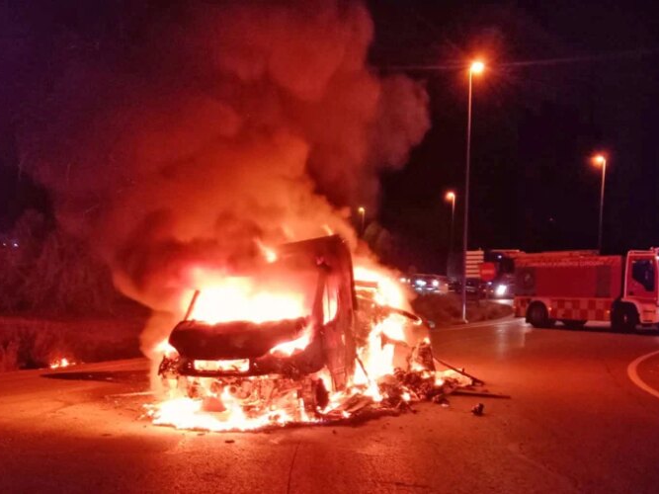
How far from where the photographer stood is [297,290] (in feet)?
30.5

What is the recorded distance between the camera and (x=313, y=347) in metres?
8.43

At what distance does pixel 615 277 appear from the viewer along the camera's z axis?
22479 mm

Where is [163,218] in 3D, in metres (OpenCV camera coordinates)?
(-3.06, -0.52, 14.03)

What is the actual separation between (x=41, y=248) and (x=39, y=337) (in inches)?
492

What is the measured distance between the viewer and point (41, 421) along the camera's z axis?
8.40 meters

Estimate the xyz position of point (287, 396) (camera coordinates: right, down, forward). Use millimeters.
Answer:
(-459, 1619, 8218)

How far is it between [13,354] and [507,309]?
80.0 ft

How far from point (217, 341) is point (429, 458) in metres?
2.67

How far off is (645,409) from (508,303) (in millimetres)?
29773

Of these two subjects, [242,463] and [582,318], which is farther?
[582,318]

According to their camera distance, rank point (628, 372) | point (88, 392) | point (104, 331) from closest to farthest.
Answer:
point (88, 392) → point (628, 372) → point (104, 331)

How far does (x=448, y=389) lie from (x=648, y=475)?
4450mm

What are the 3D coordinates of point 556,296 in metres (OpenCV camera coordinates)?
(7.34, 1.61, 24.42)

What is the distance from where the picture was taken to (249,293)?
9.62 meters

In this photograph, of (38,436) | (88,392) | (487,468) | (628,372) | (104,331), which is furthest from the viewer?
(104,331)

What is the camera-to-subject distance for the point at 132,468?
20.8 ft

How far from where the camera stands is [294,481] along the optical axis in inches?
236

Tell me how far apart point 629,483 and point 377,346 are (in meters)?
5.32

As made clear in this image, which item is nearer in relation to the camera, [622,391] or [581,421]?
[581,421]

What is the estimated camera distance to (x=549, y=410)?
9.44m

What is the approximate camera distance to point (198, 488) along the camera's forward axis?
5.76m

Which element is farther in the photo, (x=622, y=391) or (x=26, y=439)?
(x=622, y=391)
